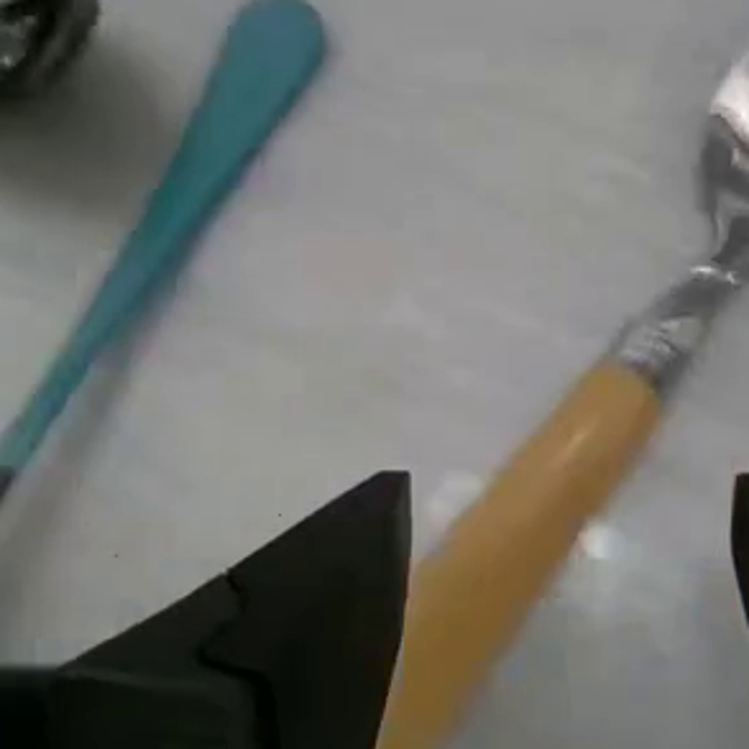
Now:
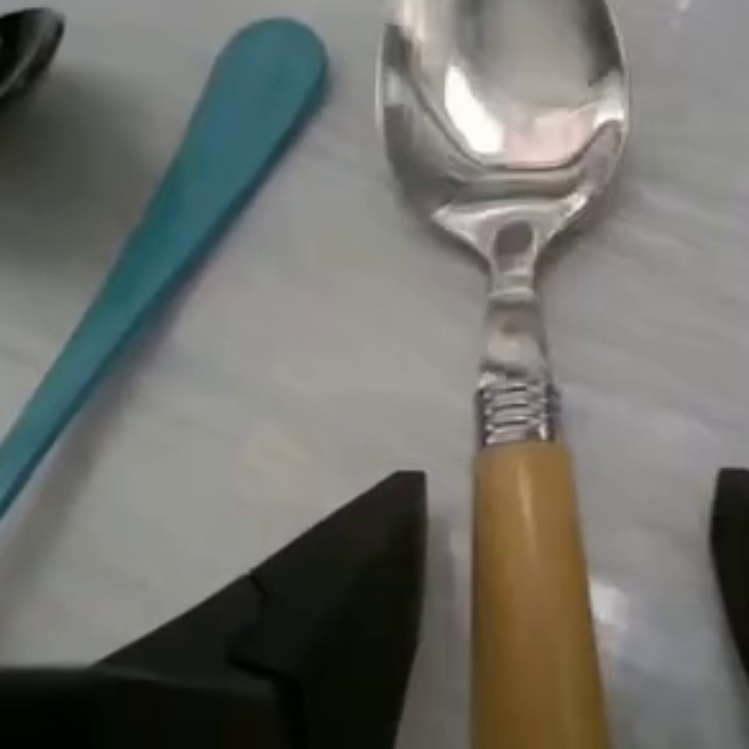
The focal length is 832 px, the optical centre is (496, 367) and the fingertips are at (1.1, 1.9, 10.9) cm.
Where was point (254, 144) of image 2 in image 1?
[254, 114]
